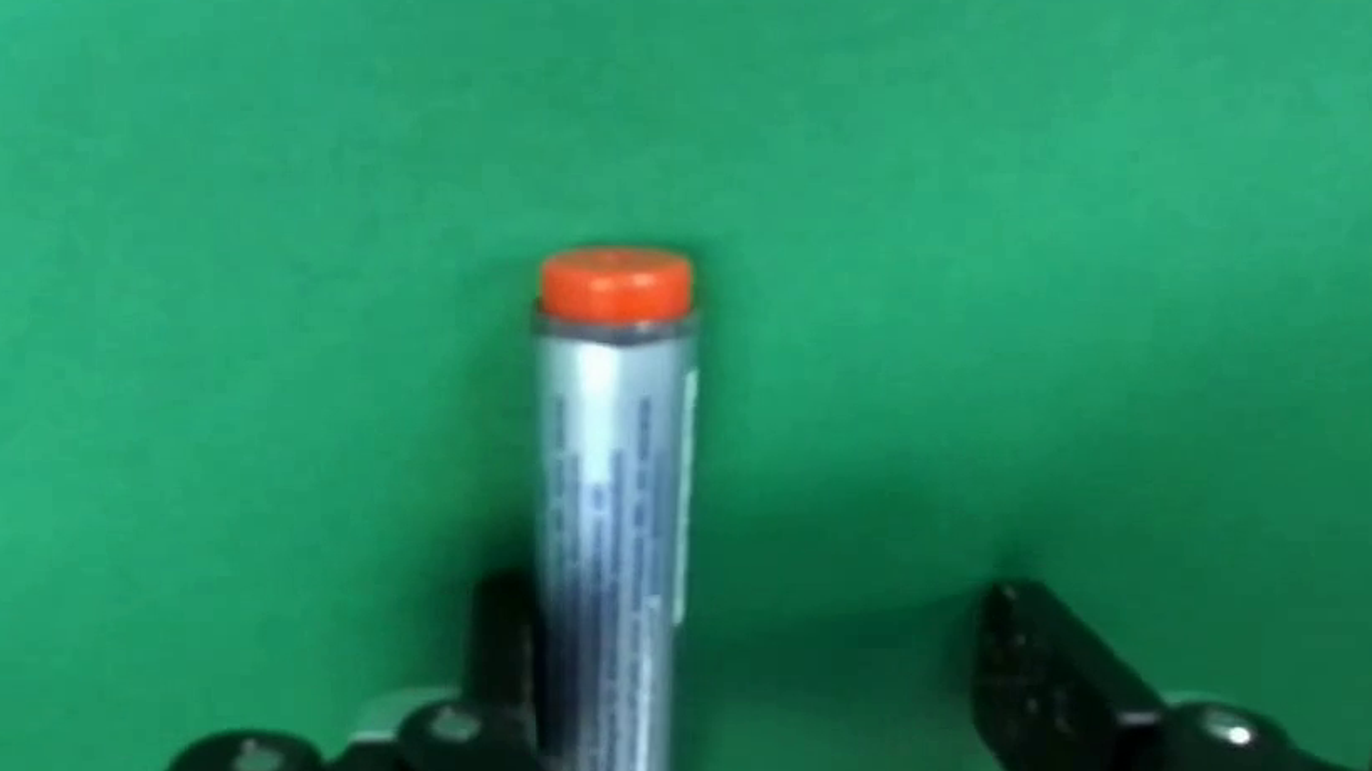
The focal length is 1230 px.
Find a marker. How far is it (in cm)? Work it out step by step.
Pixel: (613, 313)
Endpoints: (537, 538), (683, 537)
Size in pixels = √((683 - 537)² + (538 - 537)²) = 146 px
Real size ≈ 1.7 cm
Distance from the camera = focal length × real size / size in pixels = 1230 × 1.7 / 146 = 14.3 cm
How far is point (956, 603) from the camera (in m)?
0.163
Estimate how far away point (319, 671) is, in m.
0.166
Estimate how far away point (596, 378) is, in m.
0.133
